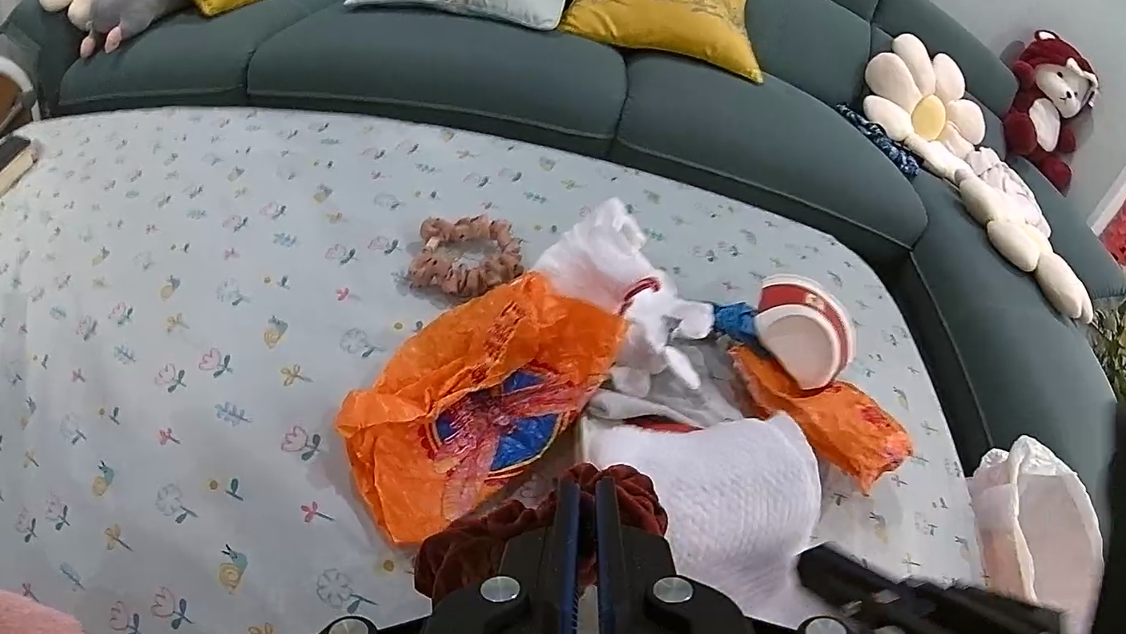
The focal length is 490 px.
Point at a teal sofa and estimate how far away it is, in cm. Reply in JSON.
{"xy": [456, 59], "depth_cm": 68.8}
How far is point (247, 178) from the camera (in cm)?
31.3
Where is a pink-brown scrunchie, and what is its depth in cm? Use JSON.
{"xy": [464, 256], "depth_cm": 31.5}
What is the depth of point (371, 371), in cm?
24.8
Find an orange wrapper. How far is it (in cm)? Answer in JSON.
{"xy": [850, 421], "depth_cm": 24.8}
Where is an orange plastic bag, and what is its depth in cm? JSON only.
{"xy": [474, 397], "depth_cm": 23.7}
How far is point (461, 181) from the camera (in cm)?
37.1
